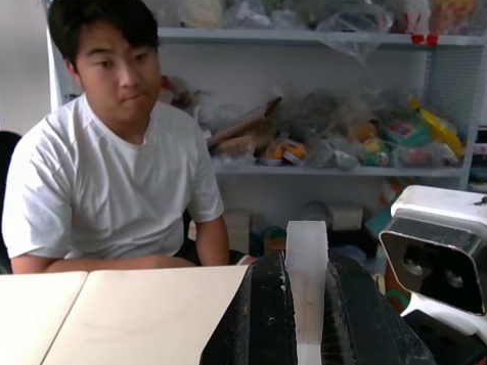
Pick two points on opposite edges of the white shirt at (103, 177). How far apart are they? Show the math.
Real size ≈ 48.8 cm
Edges: (8, 177), (215, 177)
Apparent size = 215 - 8 = 207 px
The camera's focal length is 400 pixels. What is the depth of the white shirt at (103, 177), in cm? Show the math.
Depth = focal length × real size / apparent size = 400 × 48.8 / 207 = 94.3 cm
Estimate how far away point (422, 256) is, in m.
0.160
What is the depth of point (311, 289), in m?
0.090
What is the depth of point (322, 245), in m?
0.093
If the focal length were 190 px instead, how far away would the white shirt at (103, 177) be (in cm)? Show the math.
Depth = focal length × real size / apparent size = 190 × 48.8 / 207 = 44.8 cm
